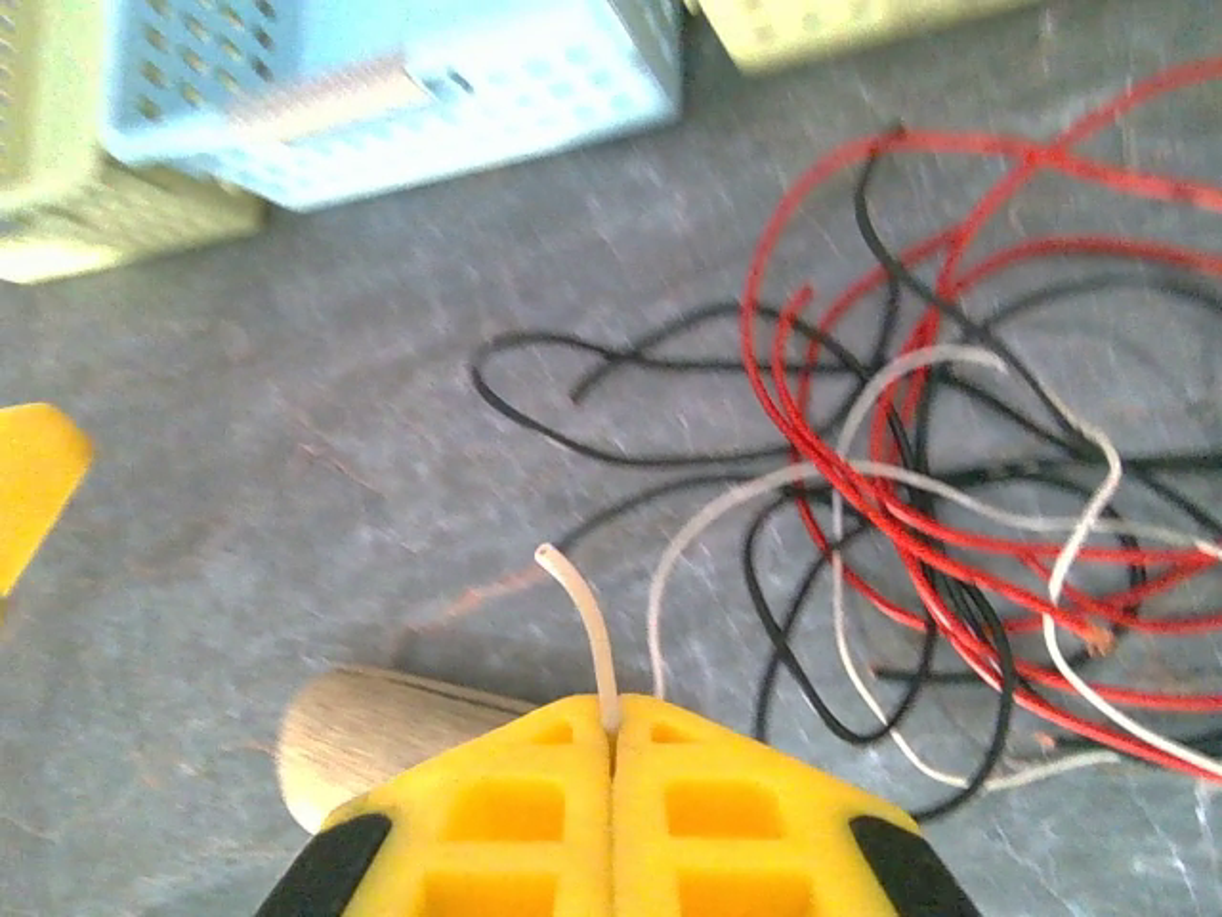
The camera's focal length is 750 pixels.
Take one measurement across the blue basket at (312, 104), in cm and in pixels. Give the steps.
True size ≈ 21.1 cm
Opposite edges: (107, 105), (678, 105)
Size in the image = 678 − 107 = 571 px
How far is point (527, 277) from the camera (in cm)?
29.1
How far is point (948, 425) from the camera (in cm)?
22.5
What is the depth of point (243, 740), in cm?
32.7
